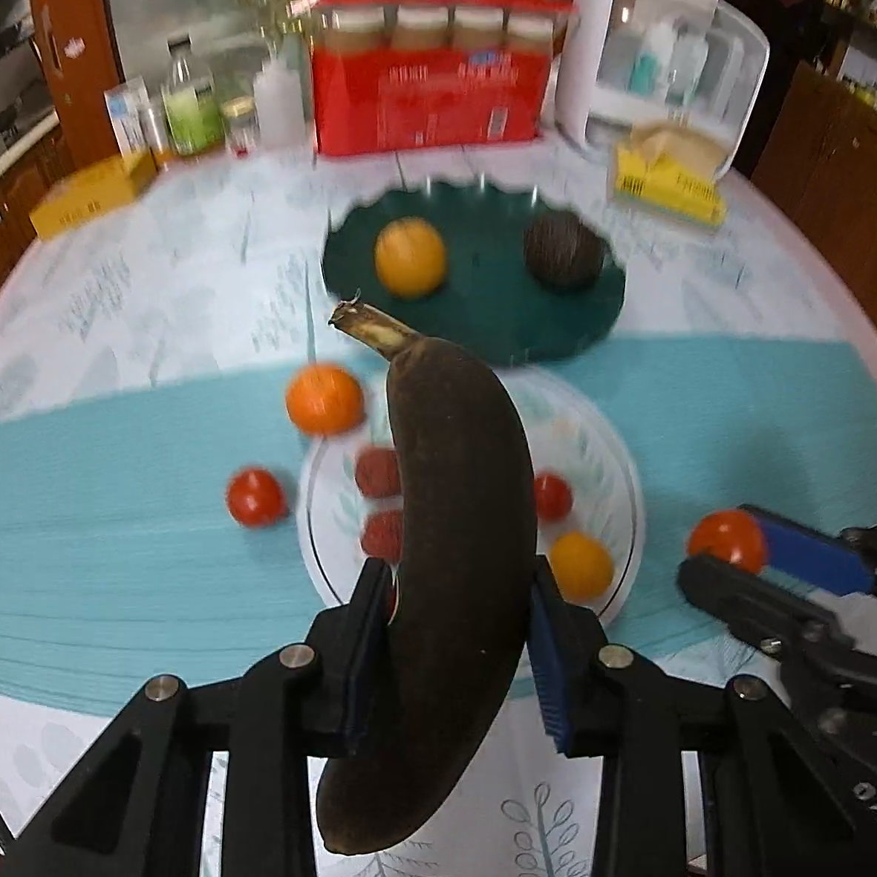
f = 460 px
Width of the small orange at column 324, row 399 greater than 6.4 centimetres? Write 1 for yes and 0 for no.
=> 0
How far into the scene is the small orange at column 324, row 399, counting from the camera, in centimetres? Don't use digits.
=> twenty-four centimetres
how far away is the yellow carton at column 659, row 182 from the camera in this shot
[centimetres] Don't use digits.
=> thirty-nine centimetres
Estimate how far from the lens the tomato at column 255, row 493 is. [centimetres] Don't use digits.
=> twenty-two centimetres
